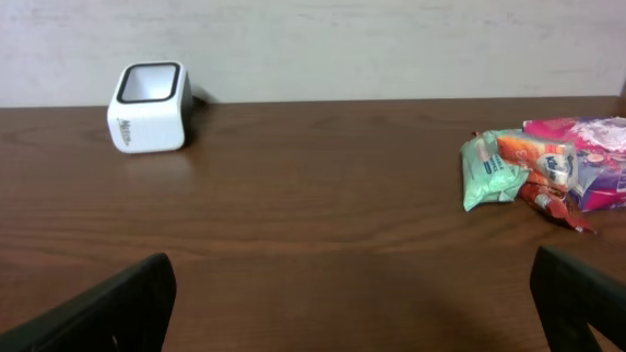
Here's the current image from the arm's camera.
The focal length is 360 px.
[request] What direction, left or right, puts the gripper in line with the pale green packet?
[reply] Should be right.
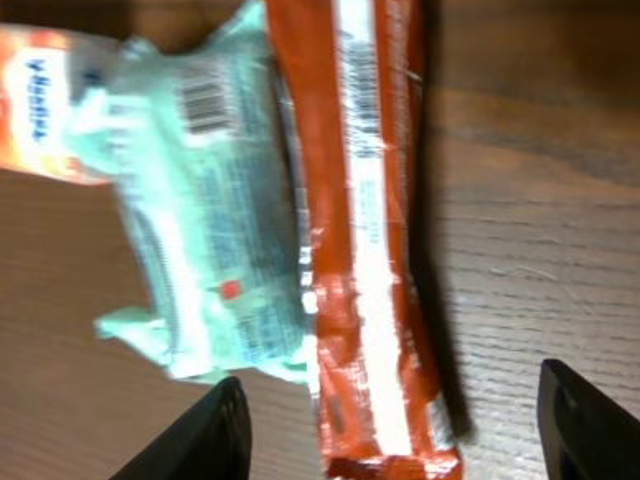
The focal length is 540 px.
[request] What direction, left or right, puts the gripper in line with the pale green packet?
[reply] Should be left.
